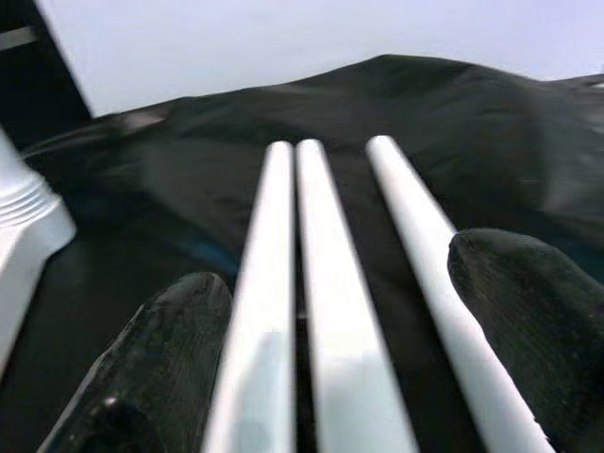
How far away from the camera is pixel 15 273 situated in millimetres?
214

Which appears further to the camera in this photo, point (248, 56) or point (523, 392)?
point (248, 56)

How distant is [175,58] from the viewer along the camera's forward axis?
1.489 feet

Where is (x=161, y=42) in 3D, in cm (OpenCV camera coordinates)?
(-16.5, -21.1, 44.7)

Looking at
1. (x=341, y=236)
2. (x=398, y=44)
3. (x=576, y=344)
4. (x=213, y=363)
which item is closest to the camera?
(x=576, y=344)

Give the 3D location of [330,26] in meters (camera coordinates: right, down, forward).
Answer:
(0.031, -0.211, 0.411)

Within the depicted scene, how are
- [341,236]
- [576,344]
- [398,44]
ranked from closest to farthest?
[576,344] → [341,236] → [398,44]

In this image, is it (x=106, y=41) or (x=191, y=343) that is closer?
(x=191, y=343)

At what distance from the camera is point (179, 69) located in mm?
459

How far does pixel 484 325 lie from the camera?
89 mm

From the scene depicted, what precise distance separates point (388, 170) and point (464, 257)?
0.537 ft

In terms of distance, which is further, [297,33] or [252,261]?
[297,33]

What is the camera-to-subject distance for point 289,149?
0.302 meters

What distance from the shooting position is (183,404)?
0.071 m

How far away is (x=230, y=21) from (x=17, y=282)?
1.128 feet

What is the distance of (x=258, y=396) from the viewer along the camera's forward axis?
0.135 metres

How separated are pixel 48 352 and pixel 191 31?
0.375m

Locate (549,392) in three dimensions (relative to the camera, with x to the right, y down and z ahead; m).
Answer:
(0.044, 0.030, 0.067)

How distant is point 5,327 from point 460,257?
21.9cm

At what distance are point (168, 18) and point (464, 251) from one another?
457mm

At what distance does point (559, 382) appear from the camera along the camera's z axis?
0.065 m

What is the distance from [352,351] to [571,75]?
0.409 metres

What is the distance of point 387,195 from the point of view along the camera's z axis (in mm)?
241
